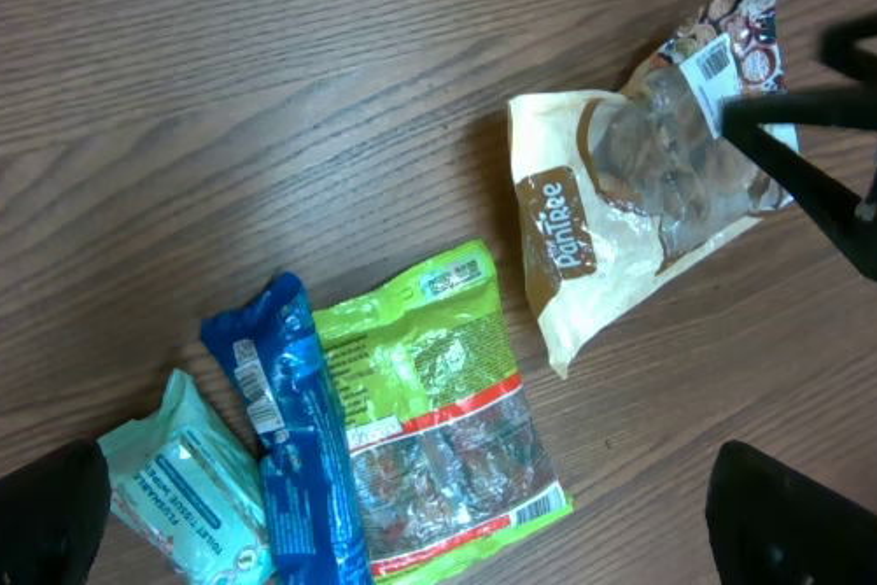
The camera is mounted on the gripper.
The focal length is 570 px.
Lining the jaws up with the snack bag near (184, 498) requires a translation of 106 millimeters to the left and 152 millimeters down.
Centering the tool tip on the blue packet near (259, 338) calls for a sideways translation of 69 millimeters to the left.
The gripper's remaining advance to be level with the barcode label near (454, 277) is 225 millimeters.
